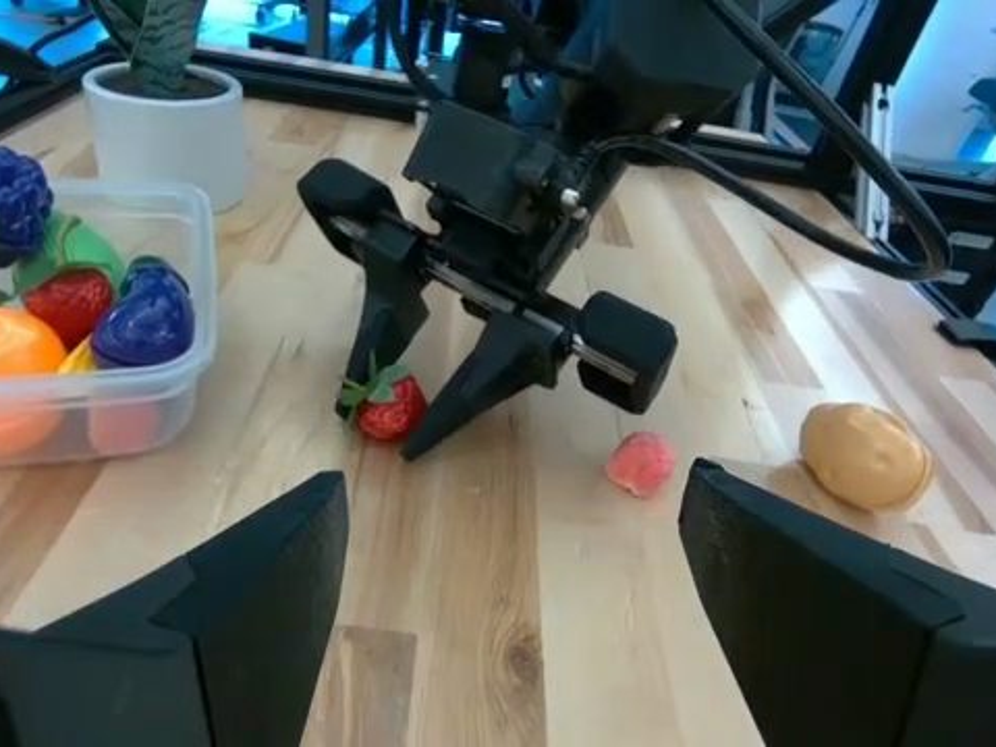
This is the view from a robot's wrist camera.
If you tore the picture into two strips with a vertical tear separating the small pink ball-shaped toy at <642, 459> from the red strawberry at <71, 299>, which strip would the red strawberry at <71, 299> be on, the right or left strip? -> Left
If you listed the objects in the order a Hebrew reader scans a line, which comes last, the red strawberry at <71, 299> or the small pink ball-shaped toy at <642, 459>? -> The red strawberry
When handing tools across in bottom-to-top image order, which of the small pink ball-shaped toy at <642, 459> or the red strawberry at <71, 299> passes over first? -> The small pink ball-shaped toy
